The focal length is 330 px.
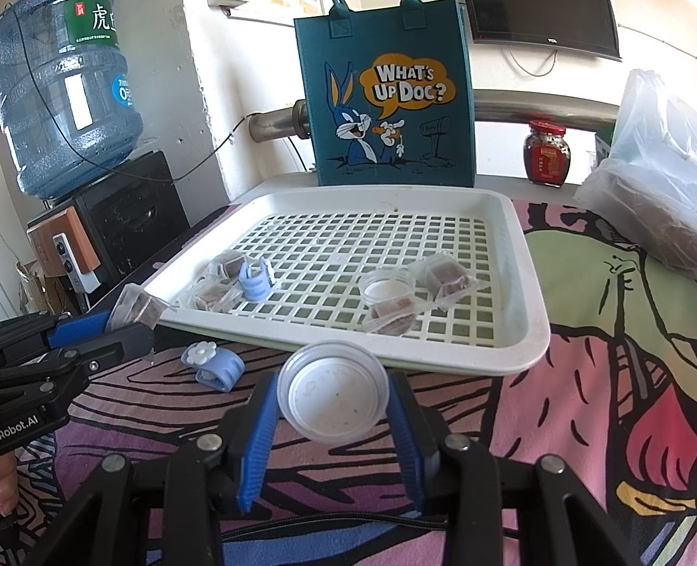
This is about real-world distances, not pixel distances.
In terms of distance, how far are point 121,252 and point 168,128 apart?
0.854 ft

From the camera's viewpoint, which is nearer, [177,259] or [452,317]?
[452,317]

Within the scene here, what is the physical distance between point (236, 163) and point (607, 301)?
0.60 m

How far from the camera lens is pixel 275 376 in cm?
11.2

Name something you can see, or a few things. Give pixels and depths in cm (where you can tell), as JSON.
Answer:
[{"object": "blue clip", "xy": [212, 364], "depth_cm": 18.3}, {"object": "red-lidded jar", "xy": [547, 152], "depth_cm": 40.6}, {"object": "round clear lid", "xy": [335, 397]}, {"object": "small clear cup", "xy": [387, 289]}]

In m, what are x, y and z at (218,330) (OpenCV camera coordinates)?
(-0.079, 0.029, 0.189)

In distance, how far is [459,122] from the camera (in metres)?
0.40

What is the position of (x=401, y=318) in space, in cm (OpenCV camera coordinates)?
(2.9, 1.9, 17.4)

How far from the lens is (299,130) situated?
1.836ft

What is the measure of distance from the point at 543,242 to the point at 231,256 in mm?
300

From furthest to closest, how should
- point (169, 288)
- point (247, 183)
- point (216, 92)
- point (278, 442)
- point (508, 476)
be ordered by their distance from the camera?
point (247, 183) > point (216, 92) > point (169, 288) > point (278, 442) > point (508, 476)

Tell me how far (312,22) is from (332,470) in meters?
0.54

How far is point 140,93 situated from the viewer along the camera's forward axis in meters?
0.47

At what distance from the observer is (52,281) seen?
0.65 meters

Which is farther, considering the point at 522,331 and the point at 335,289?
the point at 335,289

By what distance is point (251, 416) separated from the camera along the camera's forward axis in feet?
0.29

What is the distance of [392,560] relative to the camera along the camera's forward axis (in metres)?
0.10

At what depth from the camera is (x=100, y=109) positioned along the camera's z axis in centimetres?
34.0
